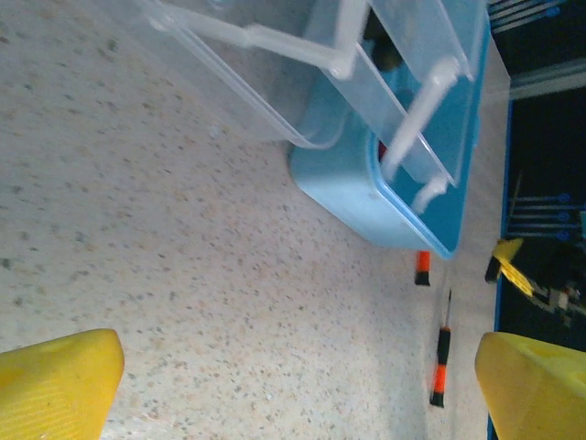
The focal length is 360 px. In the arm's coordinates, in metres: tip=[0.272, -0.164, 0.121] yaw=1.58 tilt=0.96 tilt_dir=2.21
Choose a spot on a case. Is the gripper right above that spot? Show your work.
Case: pixel (366, 206)
Where the gripper would land: (121, 296)
Gap right in the picture ≈ 0.139 m
Gap up in the picture ≈ 0.047 m
Picture right, in the arm's axes = (cos(yaw), sin(yaw)) = (cos(1.58), sin(1.58)) = (-0.009, 1.000)
Picture up, in the arm's axes = (-sin(yaw), cos(yaw)) = (-1.000, -0.009)
Move = gap right · picture right + gap up · picture up = 0.139 · (-0.009, 1.000) + 0.047 · (-1.000, -0.009) = (-0.048, 0.139) m
Target = tip + move = (0.272, -0.164) + (-0.048, 0.139) = (0.224, -0.025) m
Distance to move = √((-0.048)² + 0.139²) = 0.147 m
Lined up (within 0.02 m)? 0.147 ≥ 0.02, so no
